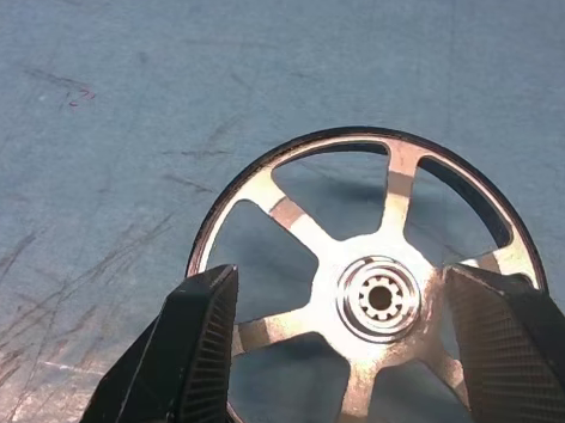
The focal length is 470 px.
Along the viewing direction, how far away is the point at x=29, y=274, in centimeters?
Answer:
14.4
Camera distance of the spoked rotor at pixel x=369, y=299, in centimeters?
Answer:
10.3
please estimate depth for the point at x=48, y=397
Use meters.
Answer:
0.129
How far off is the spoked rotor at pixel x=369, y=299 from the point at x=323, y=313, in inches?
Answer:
0.4
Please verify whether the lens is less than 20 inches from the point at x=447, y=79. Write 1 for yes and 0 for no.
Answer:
1
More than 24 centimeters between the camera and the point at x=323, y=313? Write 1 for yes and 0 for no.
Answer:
0
